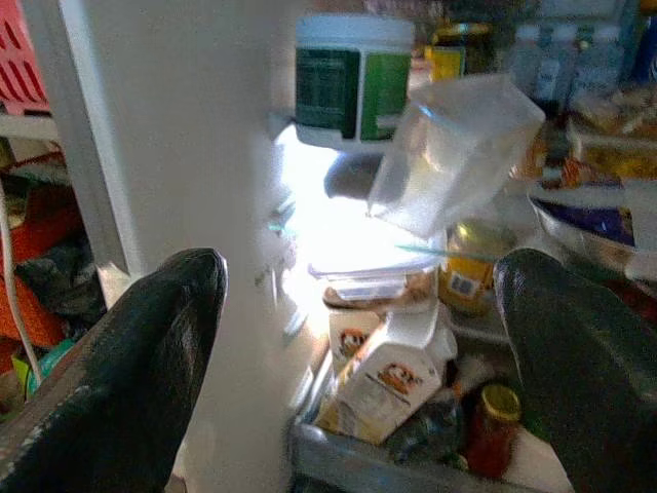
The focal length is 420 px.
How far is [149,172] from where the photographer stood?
21.7 cm

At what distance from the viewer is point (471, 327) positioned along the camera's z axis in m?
0.41

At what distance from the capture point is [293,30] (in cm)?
33.3

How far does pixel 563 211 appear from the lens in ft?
0.96

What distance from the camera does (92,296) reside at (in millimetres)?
543

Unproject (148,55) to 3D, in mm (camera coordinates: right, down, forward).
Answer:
(-88, -90, 203)

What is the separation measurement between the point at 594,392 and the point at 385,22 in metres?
0.27

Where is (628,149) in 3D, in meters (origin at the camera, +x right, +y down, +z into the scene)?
(0.251, -0.076, 0.348)

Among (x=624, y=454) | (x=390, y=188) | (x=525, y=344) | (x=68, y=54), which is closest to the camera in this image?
(x=624, y=454)

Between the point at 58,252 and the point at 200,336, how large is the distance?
0.56 meters

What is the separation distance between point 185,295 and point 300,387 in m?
0.42

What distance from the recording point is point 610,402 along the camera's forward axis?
62 millimetres

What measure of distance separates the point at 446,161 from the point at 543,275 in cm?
19.8

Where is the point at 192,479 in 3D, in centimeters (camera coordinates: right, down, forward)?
(-10.1, 17.6, 30.7)

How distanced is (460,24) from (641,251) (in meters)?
0.29

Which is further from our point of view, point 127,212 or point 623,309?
point 127,212

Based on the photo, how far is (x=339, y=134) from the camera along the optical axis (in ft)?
0.96

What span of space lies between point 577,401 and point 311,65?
0.869 feet

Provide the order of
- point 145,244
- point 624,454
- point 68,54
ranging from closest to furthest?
point 624,454 < point 68,54 < point 145,244

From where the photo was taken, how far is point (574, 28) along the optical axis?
16.93 inches

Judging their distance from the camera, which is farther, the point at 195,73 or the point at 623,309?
the point at 195,73

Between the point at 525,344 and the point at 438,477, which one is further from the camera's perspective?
the point at 438,477

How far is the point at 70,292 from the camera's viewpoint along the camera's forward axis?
0.53 m
